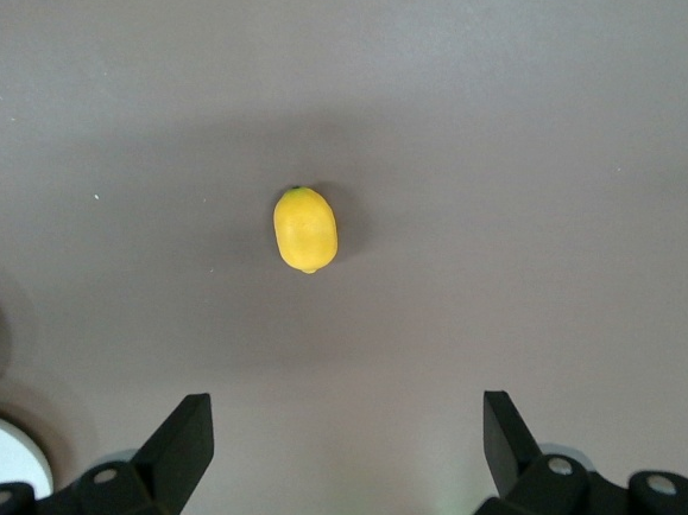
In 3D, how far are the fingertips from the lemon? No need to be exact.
~0.30 m
